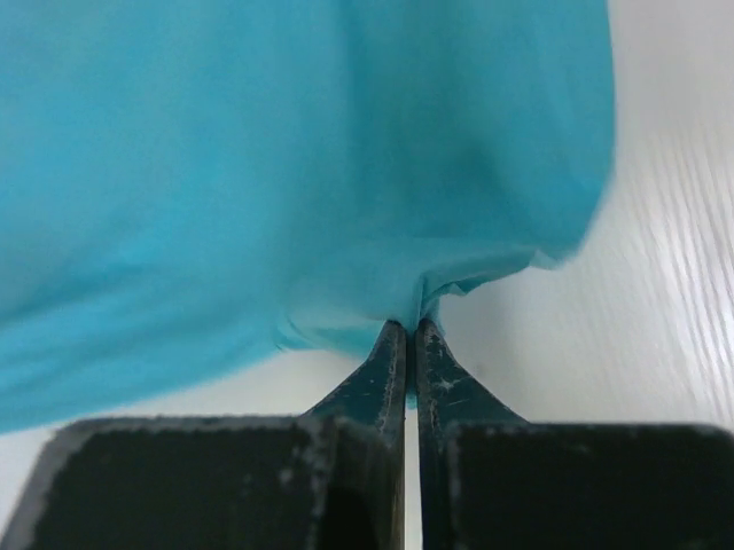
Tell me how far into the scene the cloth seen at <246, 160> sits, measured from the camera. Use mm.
296 millimeters
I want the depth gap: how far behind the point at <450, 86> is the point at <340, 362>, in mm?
52 millimeters
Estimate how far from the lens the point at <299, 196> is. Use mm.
290 millimeters
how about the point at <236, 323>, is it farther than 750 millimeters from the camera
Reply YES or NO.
NO
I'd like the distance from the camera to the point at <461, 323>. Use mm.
269 millimeters
